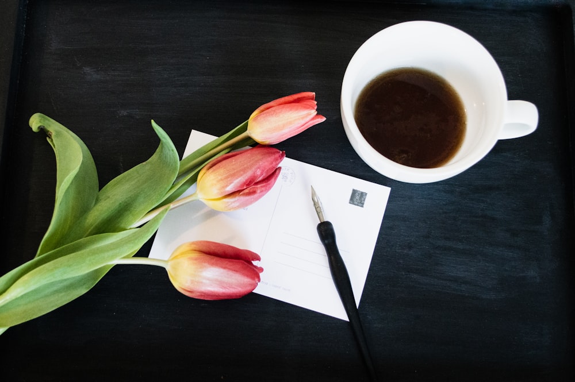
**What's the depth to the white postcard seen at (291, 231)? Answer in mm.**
439 mm

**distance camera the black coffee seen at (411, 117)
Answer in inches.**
16.6 in

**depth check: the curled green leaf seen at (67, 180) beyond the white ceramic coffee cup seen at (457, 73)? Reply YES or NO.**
NO

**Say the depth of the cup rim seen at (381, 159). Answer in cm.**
38.0 cm

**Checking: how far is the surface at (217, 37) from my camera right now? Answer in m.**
0.460 m

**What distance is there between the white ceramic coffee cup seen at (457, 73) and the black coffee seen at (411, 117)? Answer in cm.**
4.3 cm

